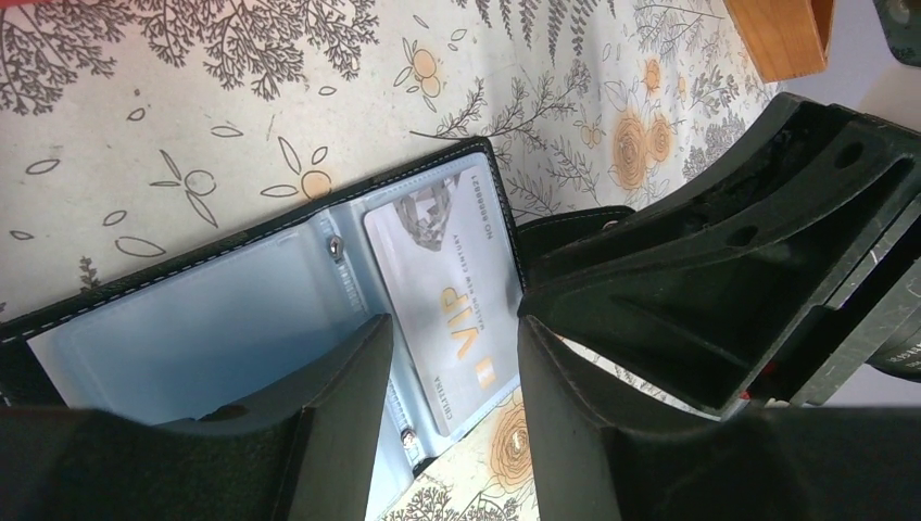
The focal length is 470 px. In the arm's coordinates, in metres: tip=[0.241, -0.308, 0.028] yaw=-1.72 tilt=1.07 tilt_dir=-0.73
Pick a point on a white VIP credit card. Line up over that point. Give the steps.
White VIP credit card: at (436, 232)
Spot straight below the gripper: (426, 318)
Error right in the image ≈ 0.005 m
Error up in the image ≈ 0.030 m
Image right, in the arm's axes = (cos(yaw), sin(yaw)) = (cos(-1.72), sin(-1.72)) = (-0.149, -0.989)
Image up, in the arm's axes = (-sin(yaw), cos(yaw)) = (0.989, -0.149)
Move = error right × image right + error up × image up = 0.005 × (-0.149, -0.989) + 0.030 × (0.989, -0.149) = (0.029, -0.009) m
New position = tip + move = (0.241, -0.308) + (0.029, -0.009) = (0.270, -0.317) m
Distance to move = √(0.029² + (-0.009)²) = 0.030 m
Already lined up (within 0.02 m)? 0.030 ≥ 0.02, so no
